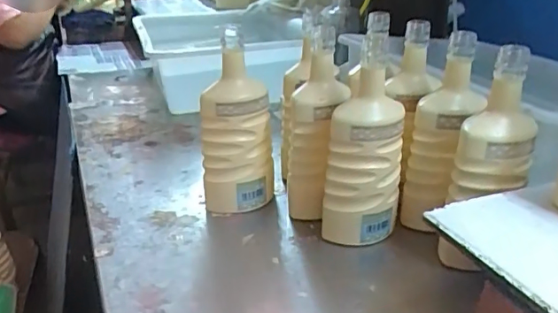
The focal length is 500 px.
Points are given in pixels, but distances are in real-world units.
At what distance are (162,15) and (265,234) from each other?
0.648 metres

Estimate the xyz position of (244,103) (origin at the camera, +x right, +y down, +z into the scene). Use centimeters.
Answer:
(-4.5, -6.8, 64.1)

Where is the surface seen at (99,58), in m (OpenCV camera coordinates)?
(-0.446, -0.243, 1.231)

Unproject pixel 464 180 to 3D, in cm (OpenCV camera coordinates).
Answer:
(20.3, 2.7, 54.2)

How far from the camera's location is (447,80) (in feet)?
1.991

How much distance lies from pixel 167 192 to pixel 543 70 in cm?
54.2

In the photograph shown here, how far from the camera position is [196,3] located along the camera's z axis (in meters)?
1.064

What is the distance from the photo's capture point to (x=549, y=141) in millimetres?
602

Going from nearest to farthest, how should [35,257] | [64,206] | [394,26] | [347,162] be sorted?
[347,162], [394,26], [64,206], [35,257]

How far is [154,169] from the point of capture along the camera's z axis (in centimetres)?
82.9

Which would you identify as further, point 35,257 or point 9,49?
point 35,257

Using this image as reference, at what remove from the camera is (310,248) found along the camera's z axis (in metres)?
0.641

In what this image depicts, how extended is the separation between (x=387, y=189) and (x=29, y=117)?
1.122m

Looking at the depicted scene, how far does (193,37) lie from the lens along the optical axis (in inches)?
45.87

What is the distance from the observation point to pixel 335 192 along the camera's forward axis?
24.23 inches

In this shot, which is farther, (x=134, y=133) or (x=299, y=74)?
(x=134, y=133)

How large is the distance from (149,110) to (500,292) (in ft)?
2.680

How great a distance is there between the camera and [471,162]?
0.531 meters

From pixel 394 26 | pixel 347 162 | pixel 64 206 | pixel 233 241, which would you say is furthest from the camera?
pixel 64 206

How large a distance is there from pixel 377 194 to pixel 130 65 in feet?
2.641

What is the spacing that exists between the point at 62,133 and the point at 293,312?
0.741m

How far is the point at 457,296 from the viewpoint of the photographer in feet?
1.832
